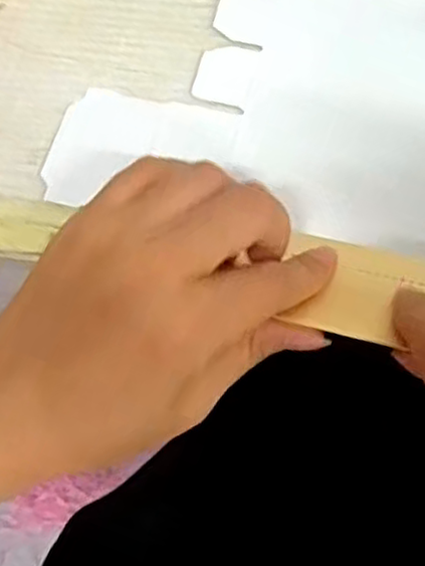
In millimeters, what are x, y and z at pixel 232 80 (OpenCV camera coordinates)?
(8, -83, 277)

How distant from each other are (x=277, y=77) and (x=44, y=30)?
0.10 meters

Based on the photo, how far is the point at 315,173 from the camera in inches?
10.48

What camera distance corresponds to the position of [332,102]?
27.1 cm

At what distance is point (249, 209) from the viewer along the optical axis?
0.21 meters

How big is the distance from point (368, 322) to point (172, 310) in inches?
2.90

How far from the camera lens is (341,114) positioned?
0.27 metres

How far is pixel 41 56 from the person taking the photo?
0.961 feet

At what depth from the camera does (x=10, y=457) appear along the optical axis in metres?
0.23

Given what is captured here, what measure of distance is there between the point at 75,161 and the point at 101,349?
0.10 metres

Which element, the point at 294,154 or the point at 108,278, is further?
the point at 294,154

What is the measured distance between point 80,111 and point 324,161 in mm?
102

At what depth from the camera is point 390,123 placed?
0.27 m

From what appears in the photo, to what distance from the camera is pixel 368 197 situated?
262mm

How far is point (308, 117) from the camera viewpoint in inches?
10.67

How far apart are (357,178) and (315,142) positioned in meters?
0.02

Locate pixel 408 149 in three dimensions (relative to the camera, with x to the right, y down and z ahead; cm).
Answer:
(7.7, -5.3, 26.5)

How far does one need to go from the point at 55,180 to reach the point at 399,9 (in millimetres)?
157

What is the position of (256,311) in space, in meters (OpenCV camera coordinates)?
(0.014, 0.008, 0.217)

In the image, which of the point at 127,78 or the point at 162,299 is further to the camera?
the point at 127,78
